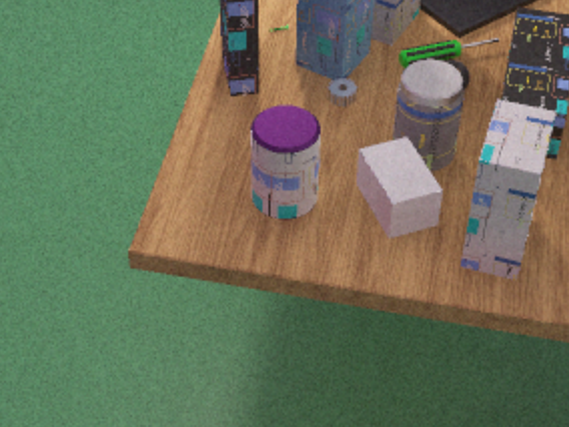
The point at (185, 83) and the box seen at (399, 187) are 4.5 ft apart.
Looking at the screwdriver seen at (437, 51) and the box seen at (399, 187), what sits nearer the lens is the box.
The picture puts the point at (445, 113) at a depth of 4.2 ft.
From the screwdriver seen at (437, 51) to the point at (445, 113) it is 0.7 ft.
Going straight from the point at (469, 229) to the point at (261, 97) covers 1.1 ft.
As far as I can tell, the point at (185, 83) is 8.5 ft from the camera.
Of the pair the point at (509, 251) and the point at (261, 97), the one farther out is the point at (261, 97).
The point at (469, 229) has a depth from the camera of 4.0 ft.
